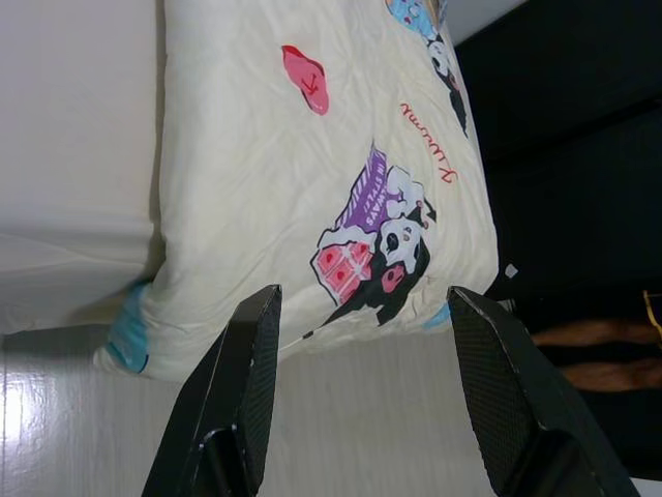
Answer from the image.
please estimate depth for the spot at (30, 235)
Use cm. 24.5 cm.
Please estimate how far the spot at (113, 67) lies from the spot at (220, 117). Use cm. 8.0 cm.
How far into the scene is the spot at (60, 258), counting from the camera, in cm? 26.7 cm.
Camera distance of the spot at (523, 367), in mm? 77 mm.
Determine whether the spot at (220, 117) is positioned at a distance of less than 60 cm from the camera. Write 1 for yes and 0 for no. 1
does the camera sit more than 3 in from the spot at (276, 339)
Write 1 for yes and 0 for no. 1
